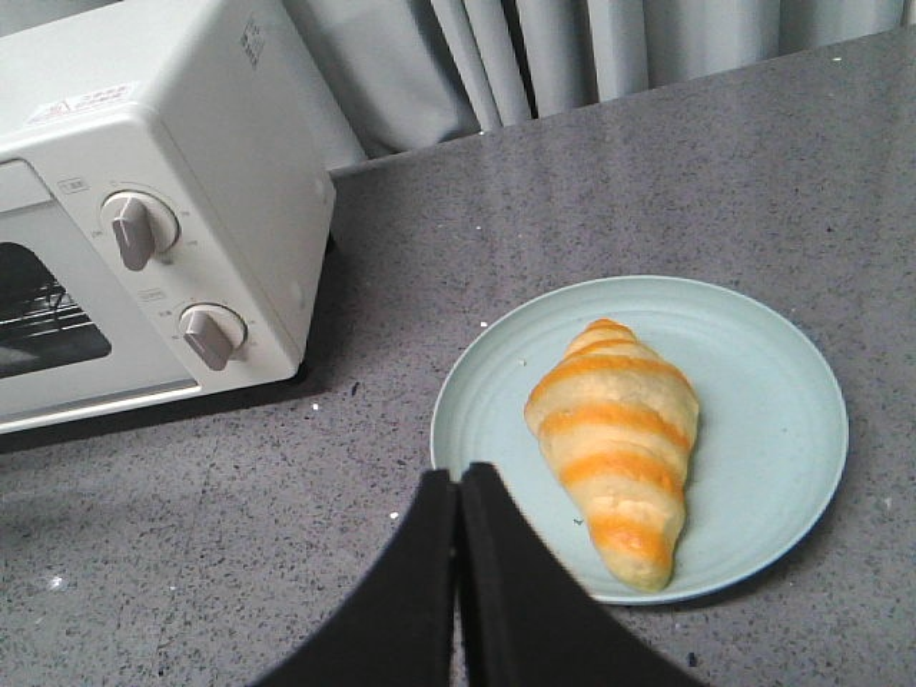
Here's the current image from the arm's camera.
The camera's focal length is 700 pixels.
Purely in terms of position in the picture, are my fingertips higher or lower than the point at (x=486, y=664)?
In the picture, the fingertips appear higher than the point at (x=486, y=664).
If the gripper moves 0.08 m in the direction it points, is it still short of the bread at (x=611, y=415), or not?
yes
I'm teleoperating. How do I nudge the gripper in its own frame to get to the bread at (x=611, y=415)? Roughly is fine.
Measured from the fingertips in the gripper frame, the bread at (x=611, y=415) lies 0.07 m to the right, 0.08 m down and 0.19 m forward.
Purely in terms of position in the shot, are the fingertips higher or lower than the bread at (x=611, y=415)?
In the shot, the fingertips appear lower than the bread at (x=611, y=415).
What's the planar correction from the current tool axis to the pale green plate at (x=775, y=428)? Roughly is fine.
It's 0.16 m to the right and 0.10 m down.
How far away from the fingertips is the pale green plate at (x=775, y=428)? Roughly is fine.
I'd put it at 0.28 m.
